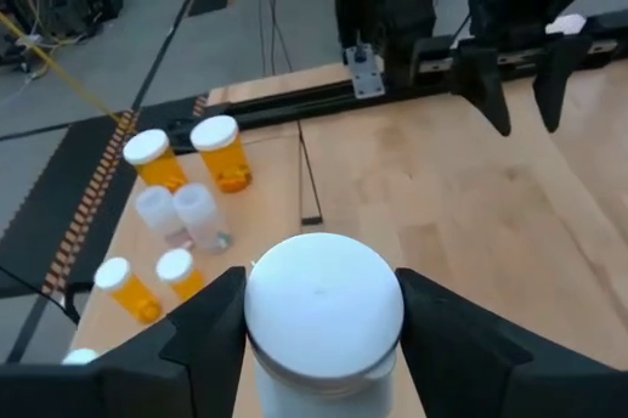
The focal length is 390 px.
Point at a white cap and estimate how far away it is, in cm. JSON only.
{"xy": [215, 133], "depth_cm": 36.7}
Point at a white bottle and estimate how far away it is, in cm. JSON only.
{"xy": [323, 298], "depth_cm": 9.5}
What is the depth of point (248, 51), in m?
2.902
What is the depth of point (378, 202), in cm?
54.7
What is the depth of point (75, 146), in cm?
255.4
